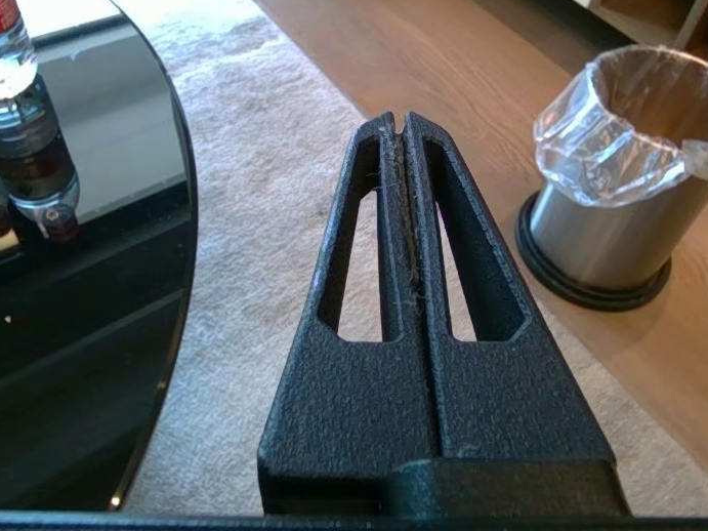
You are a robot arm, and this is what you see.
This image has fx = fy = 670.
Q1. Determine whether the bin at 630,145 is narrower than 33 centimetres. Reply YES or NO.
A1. YES

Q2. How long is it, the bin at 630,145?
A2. 36.4 centimetres

